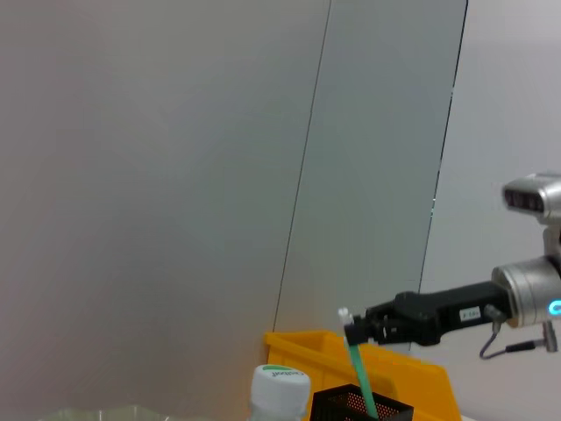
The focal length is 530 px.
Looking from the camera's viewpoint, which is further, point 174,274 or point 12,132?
point 174,274

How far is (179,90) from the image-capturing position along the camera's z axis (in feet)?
1.792

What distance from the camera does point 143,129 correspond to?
0.521 meters

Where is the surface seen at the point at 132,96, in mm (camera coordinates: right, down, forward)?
(-134, -110, 508)

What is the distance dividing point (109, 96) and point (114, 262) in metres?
0.157

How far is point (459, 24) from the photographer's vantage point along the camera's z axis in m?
1.011

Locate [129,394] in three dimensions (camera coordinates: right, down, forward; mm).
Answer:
(-148, 185, 548)

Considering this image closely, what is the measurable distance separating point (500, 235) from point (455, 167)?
15.0cm

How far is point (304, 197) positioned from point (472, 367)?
0.479 metres

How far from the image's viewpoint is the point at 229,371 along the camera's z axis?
25.71 inches

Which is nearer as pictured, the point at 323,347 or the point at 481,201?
the point at 323,347

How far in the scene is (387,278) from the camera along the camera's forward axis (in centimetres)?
92.0

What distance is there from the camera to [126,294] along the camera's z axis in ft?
1.739

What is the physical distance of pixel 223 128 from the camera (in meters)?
0.596

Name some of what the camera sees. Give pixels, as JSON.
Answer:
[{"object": "stick", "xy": [361, 387]}, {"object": "holder", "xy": [361, 409]}]

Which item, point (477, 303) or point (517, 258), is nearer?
point (477, 303)

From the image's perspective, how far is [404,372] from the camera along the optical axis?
27.68 inches

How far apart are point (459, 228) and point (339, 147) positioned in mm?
352
